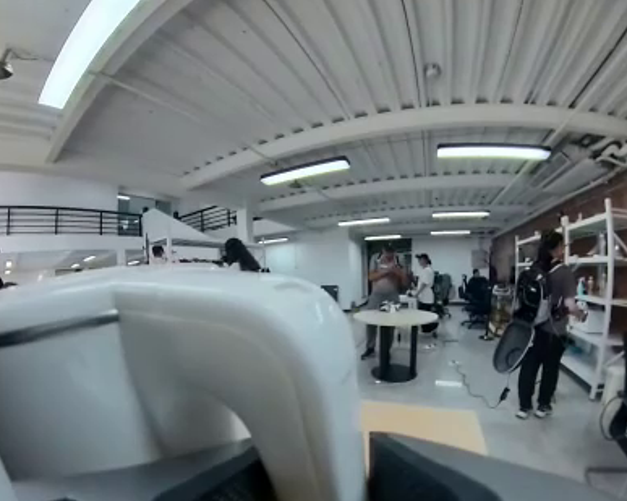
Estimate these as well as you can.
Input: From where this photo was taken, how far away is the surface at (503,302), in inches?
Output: 159.5 inches.
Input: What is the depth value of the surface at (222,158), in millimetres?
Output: 3257 millimetres.
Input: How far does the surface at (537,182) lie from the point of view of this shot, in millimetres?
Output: 3107 millimetres.
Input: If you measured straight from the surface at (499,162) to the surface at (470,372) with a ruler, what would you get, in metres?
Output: 3.083 metres.
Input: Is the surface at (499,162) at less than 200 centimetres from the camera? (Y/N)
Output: N.
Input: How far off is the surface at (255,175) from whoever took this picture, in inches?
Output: 154.2 inches.
